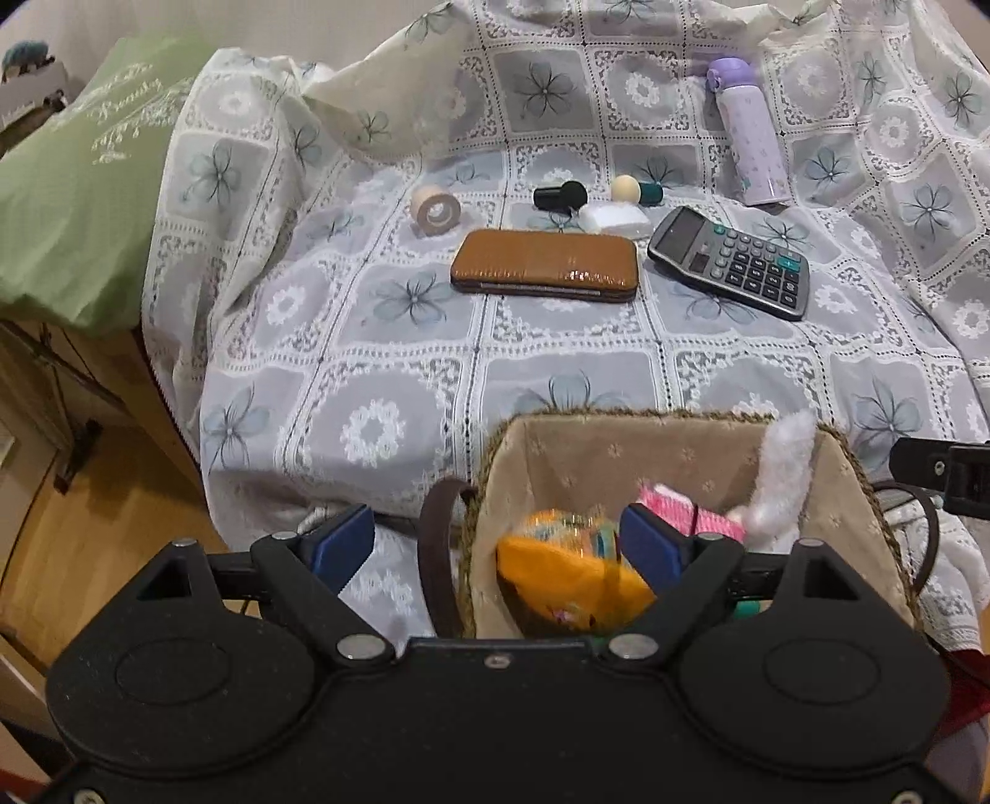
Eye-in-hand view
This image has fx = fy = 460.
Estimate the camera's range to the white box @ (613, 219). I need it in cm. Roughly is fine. About 40 cm from the camera.
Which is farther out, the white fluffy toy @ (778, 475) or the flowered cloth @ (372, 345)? The flowered cloth is further away.
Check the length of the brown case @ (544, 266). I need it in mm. It measures roughly 151 mm.
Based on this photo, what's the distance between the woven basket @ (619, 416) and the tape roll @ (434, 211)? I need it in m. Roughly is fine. I get 0.31 m.
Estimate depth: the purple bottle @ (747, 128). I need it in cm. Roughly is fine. 41 cm, roughly.
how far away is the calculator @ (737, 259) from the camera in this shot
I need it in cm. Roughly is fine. The depth is 35 cm.
